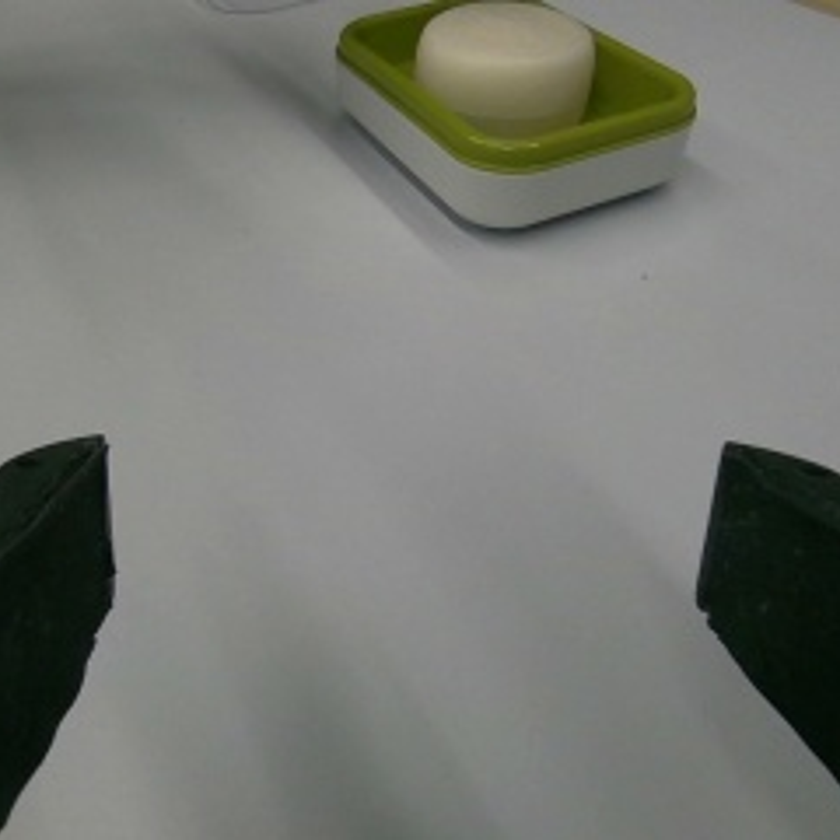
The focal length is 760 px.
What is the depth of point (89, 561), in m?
0.091
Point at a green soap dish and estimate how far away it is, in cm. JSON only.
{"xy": [509, 183], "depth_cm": 24.8}
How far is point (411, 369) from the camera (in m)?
0.223
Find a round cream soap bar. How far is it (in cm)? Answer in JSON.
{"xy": [505, 54], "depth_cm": 25.9}
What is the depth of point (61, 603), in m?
0.084
